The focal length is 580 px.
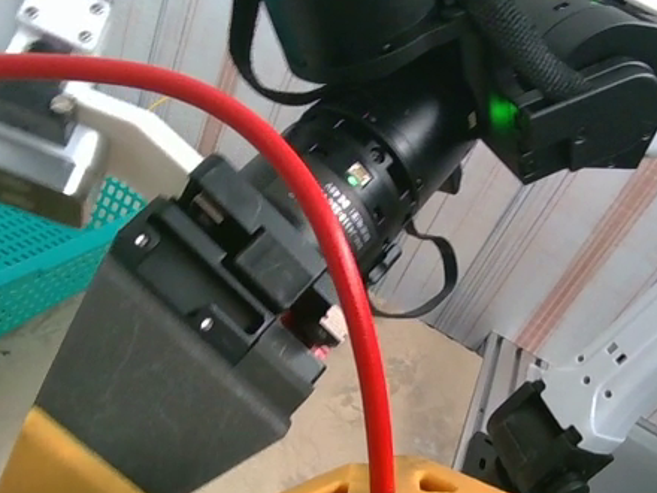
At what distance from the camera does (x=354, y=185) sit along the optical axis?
179 mm

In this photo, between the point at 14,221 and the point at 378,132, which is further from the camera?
the point at 14,221

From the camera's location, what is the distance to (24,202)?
186 mm

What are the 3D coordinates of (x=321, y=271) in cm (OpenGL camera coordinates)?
(-0.1, -0.6, -15.1)

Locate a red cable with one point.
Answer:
(347, 292)

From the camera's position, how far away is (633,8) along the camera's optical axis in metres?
0.225

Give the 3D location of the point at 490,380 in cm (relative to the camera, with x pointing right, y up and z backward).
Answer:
(19.8, -16.3, -69.1)

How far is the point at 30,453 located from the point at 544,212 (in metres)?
0.669

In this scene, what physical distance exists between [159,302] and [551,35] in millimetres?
159

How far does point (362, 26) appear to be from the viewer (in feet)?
0.567

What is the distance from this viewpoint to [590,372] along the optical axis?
414 mm

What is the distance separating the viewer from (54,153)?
0.174 metres

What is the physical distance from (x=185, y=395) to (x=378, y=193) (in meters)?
0.086

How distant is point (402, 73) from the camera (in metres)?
0.195

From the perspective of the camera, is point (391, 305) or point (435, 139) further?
point (391, 305)

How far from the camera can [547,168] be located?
0.671ft

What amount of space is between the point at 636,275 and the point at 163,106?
676 millimetres

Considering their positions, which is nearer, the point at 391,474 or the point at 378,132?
the point at 391,474
